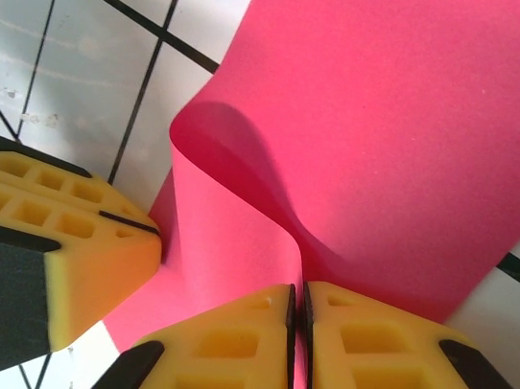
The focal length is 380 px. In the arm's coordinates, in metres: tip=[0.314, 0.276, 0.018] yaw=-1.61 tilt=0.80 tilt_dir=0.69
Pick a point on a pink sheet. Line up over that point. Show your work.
Pink sheet: pixel (394, 116)
Going straight down, the gripper lands at: (314, 296)
Gap right in the picture ≈ 0.024 m
Gap up in the picture ≈ 0.044 m
Picture right, in the arm's axes = (cos(yaw), sin(yaw)) = (cos(-1.61), sin(-1.61)) = (-0.039, -0.999)
Picture up, in the arm's axes = (-sin(yaw), cos(yaw)) = (0.999, -0.039)
Move = gap right × picture right + gap up × picture up = 0.024 × (-0.039, -0.999) + 0.044 × (0.999, -0.039) = (0.043, -0.026) m
Goal = tip + move = (0.314, 0.276) + (0.043, -0.026) = (0.357, 0.250) m
Length of the move = √(0.043² + (-0.026)²) = 0.050 m
Lined up to begin with (within 0.02 m)? 0.050 ≥ 0.02, so no
